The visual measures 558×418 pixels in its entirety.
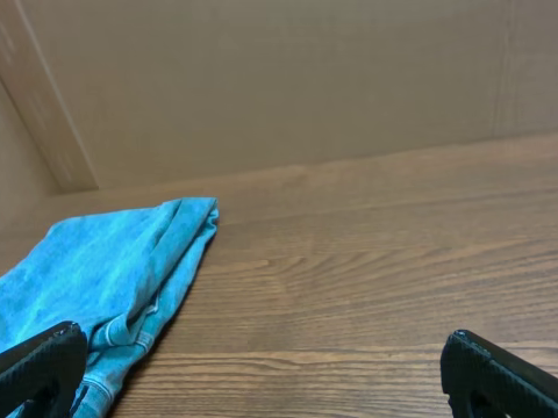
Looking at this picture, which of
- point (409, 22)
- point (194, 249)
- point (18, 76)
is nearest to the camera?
point (194, 249)

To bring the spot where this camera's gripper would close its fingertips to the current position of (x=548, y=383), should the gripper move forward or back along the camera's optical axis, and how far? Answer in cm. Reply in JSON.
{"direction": "back", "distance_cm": 2.8}

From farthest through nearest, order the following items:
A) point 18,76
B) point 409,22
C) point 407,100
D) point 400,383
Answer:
point 18,76, point 407,100, point 409,22, point 400,383

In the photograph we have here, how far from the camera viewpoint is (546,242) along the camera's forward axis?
0.360m

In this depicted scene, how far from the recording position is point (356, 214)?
0.463 meters

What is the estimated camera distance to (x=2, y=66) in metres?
0.591

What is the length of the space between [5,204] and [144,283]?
1.522 ft

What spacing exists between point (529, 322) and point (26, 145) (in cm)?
77.0

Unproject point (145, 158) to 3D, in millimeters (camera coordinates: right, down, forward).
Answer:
(-232, -88, 649)

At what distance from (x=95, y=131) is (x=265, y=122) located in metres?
0.294

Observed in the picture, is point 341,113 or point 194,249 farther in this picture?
point 341,113

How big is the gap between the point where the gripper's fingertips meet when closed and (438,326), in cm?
24.7

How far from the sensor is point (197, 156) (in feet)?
2.082

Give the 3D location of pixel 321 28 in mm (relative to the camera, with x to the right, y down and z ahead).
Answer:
(58, -248, 519)

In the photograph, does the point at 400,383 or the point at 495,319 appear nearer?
the point at 400,383

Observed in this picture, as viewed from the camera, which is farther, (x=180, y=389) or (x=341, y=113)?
(x=341, y=113)

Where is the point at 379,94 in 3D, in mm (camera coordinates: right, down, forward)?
(146, -167, 555)

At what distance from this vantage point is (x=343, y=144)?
59.9cm

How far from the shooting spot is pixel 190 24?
0.530m

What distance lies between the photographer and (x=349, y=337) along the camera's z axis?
11.99 inches

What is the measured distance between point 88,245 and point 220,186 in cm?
22.6

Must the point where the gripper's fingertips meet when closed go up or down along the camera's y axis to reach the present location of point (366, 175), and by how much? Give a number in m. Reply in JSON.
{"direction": "up", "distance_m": 0.081}

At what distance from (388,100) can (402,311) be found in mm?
349

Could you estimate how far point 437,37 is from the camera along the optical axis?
0.513 m

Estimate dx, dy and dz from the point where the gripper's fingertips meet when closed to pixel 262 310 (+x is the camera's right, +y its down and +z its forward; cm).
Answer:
(-1.2, 6.0, 25.2)

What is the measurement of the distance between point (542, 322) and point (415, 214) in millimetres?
178

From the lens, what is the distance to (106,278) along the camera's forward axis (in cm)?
36.7
